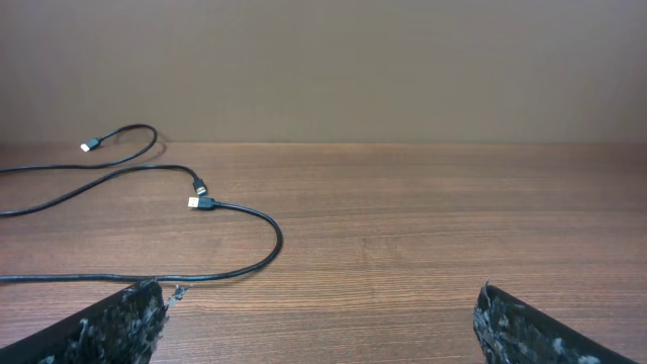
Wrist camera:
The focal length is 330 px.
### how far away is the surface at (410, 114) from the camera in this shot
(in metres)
0.612m.

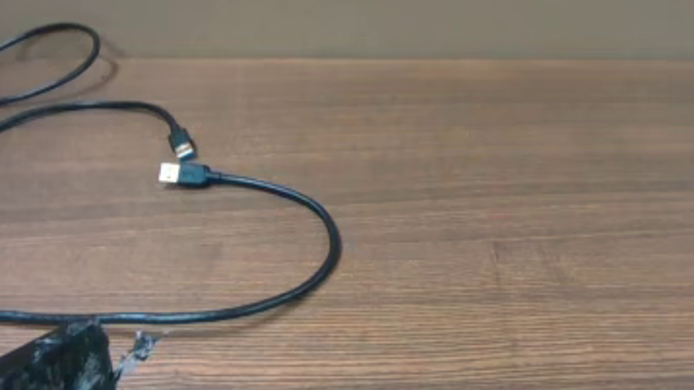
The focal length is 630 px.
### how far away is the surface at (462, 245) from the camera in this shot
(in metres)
0.380m.

